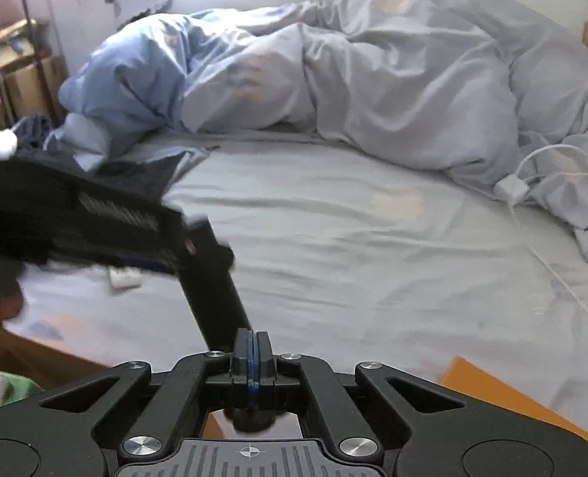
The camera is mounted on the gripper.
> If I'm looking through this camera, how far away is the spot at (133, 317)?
Somewhere near 43.1cm.
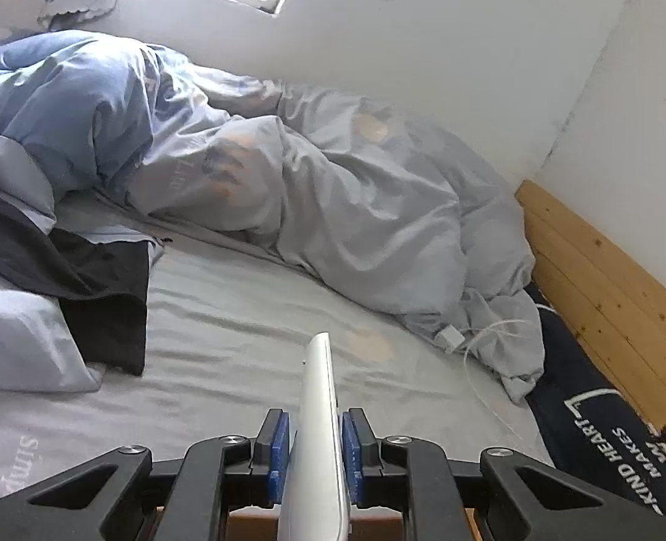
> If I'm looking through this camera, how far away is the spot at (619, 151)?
Somewhere near 125.5cm.
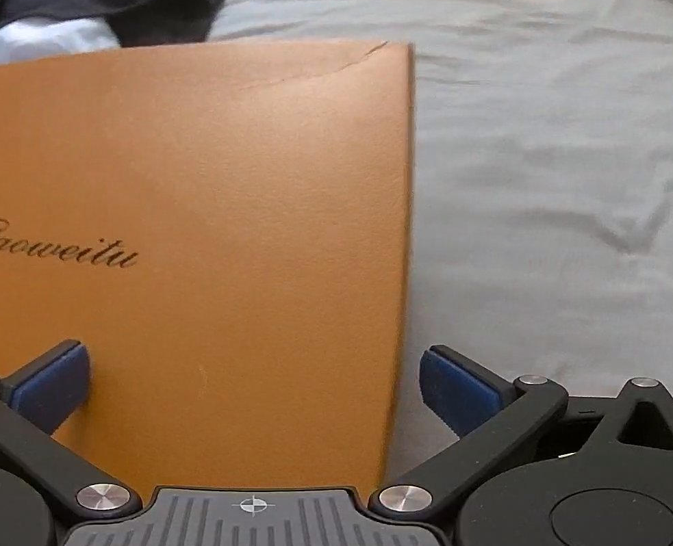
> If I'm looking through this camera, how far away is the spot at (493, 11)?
Somewhere near 51.6cm.
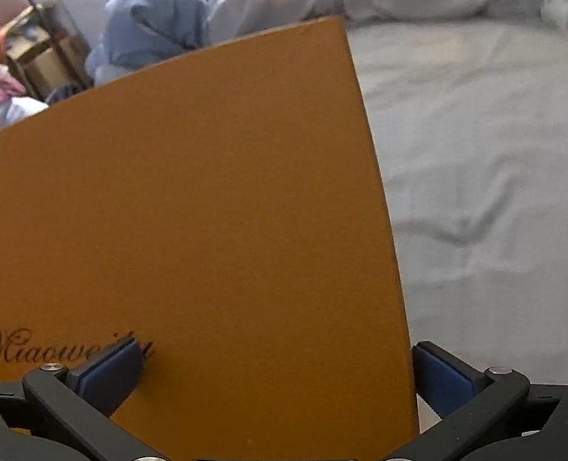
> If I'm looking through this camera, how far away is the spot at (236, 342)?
Somewhere near 12.4cm.
